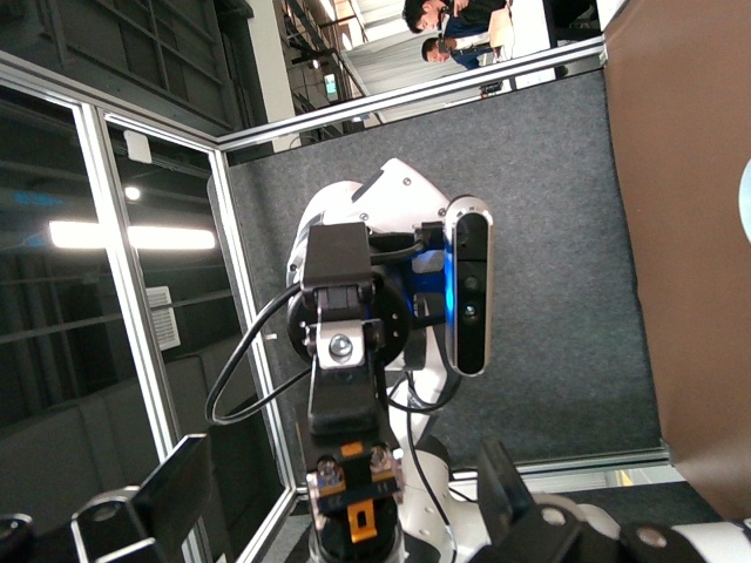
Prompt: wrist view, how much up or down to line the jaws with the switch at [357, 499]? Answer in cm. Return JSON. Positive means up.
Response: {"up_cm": -1.6}

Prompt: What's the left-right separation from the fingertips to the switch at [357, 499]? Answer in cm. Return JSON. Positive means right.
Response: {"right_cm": 0.3}

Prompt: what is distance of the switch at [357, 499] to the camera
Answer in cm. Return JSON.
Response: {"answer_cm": 16.1}

